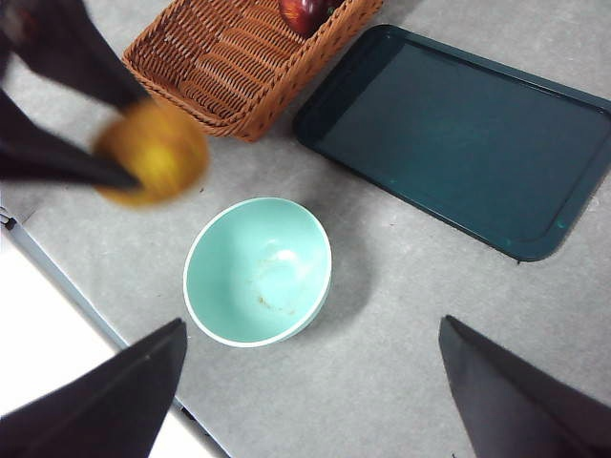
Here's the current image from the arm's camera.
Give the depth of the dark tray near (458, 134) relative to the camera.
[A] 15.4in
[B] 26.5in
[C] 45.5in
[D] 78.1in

[A] 15.4in

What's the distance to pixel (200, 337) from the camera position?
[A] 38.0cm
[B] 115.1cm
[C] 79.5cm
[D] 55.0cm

[A] 38.0cm

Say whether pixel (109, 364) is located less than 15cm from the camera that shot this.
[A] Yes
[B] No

[A] Yes

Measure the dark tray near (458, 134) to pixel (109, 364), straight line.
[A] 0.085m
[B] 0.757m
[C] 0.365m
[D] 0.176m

[C] 0.365m

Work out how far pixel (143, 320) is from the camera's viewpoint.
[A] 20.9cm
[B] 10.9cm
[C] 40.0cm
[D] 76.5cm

[C] 40.0cm

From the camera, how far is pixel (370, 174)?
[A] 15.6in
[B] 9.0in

[A] 15.6in

